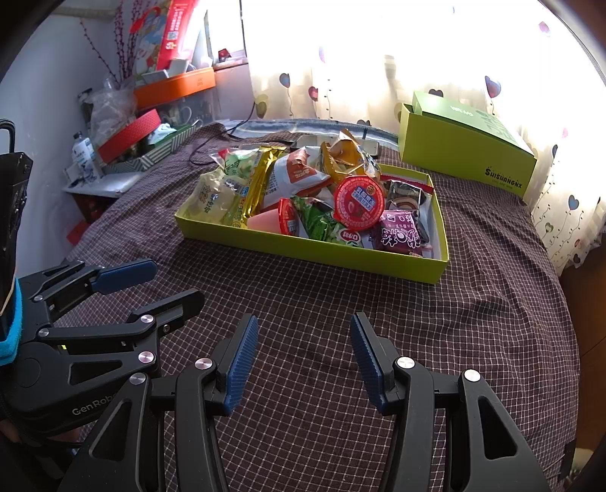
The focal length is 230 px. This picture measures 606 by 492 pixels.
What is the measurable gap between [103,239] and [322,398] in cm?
36.2

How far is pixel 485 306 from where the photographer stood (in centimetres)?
15.9

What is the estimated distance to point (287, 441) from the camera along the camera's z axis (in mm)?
116

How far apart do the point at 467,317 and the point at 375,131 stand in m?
0.45

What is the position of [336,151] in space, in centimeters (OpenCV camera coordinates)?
(4.1, -12.5, 25.4)

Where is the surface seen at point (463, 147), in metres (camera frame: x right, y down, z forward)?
(0.268, -0.183, 0.286)

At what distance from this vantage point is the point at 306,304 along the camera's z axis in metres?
0.18

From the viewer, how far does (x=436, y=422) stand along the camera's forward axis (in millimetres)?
111

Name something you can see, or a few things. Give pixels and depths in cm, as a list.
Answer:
- shallow lime-green box [303, 248]: 20.0 cm
- white-and-orange bag [299, 176]: 22.7 cm
- purple packet [400, 234]: 18.6 cm
- green packet [321, 225]: 19.9 cm

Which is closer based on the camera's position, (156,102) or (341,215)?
(341,215)

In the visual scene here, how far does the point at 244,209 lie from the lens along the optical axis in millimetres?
233

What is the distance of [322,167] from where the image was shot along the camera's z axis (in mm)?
230

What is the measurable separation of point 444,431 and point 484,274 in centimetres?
15.1

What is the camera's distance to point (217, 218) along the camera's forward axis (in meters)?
0.24

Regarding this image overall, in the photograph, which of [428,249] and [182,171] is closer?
[428,249]

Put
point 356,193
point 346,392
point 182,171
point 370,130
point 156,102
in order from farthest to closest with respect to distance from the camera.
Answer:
point 156,102, point 370,130, point 182,171, point 356,193, point 346,392

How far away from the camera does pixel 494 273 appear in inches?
7.44

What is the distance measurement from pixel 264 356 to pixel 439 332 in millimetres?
138
